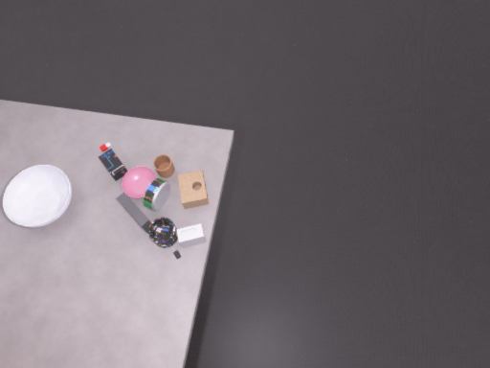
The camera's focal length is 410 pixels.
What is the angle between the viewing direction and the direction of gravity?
24 deg
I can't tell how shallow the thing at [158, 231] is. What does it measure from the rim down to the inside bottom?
0.045 metres
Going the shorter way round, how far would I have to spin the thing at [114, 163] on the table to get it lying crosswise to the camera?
52 deg
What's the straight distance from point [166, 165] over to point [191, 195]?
0.145 metres
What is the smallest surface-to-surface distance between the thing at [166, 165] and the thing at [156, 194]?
0.023 metres
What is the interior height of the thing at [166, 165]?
0.042 metres
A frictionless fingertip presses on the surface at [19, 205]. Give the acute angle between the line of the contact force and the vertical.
34 deg
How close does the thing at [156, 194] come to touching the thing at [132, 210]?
0.016 metres
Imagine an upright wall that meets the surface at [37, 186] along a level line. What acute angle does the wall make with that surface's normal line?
25 deg
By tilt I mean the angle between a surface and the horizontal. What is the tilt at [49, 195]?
0 deg
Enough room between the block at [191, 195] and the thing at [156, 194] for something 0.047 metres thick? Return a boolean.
False
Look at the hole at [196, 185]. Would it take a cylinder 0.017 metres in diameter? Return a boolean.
True
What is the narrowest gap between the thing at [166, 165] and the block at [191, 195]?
0.032 metres
